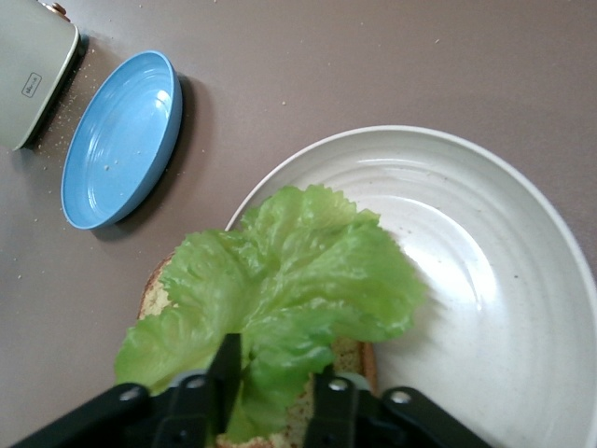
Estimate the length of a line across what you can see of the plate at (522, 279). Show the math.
True size ≈ 10.5 cm
Opposite edges: (377, 362), (546, 200)
Apparent size = √((546 - 377)² + (362 - 200)²) = 234 px
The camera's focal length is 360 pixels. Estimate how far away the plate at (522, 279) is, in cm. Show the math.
Distance from the camera = focal length · true size / apparent size = 360 · 10.5 / 234 = 16.2 cm
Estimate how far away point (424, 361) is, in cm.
16.7
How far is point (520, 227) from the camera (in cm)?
15.3
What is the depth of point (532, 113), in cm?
17.6
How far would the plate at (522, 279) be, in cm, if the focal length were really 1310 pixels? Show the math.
Distance from the camera = focal length · true size / apparent size = 1310 · 10.5 / 234 = 58.8 cm
